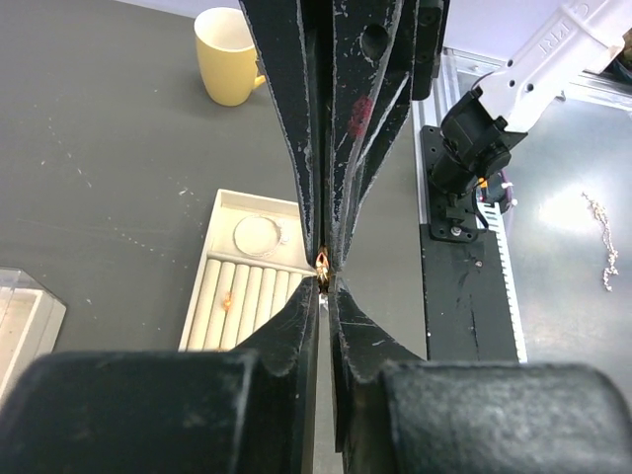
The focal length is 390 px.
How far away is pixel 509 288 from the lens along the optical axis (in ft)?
1.673

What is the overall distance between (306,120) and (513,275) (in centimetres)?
49.0

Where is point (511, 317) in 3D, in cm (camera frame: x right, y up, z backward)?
(24.3, -10.2, -49.1)

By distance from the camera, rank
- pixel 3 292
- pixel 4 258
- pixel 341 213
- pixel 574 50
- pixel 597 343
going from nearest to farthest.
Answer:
1. pixel 341 213
2. pixel 3 292
3. pixel 574 50
4. pixel 4 258
5. pixel 597 343

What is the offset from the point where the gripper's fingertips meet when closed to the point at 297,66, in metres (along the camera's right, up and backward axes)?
(-0.008, 0.070, 0.034)

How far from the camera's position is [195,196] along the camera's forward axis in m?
0.475

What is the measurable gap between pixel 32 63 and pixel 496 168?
617 millimetres

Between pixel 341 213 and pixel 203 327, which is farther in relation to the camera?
pixel 203 327

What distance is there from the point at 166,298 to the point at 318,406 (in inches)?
7.78

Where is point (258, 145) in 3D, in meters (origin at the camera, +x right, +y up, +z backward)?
(-0.086, 0.126, -0.530)

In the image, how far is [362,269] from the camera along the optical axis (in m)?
0.480

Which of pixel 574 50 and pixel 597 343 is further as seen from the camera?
pixel 597 343

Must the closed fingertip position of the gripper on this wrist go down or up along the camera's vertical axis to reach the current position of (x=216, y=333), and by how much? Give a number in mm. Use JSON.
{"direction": "down", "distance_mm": 79}

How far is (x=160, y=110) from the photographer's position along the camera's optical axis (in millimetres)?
522

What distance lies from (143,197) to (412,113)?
1.395 ft

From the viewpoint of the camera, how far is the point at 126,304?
40.2 centimetres

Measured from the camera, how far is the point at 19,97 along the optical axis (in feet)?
1.590

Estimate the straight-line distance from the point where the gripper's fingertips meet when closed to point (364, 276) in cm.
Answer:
33.3

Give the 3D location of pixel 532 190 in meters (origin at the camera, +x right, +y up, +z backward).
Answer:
(0.335, 0.075, -0.607)

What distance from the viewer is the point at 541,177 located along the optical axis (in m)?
0.624

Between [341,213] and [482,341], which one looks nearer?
[341,213]

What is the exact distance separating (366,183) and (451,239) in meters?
0.395

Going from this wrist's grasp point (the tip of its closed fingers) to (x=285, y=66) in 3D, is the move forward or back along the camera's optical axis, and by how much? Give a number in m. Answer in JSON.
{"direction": "back", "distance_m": 0.034}

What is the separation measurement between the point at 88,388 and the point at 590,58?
462mm

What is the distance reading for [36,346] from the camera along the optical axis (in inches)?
13.11

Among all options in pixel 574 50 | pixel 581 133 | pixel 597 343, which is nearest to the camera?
pixel 574 50

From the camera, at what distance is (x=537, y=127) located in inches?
26.69
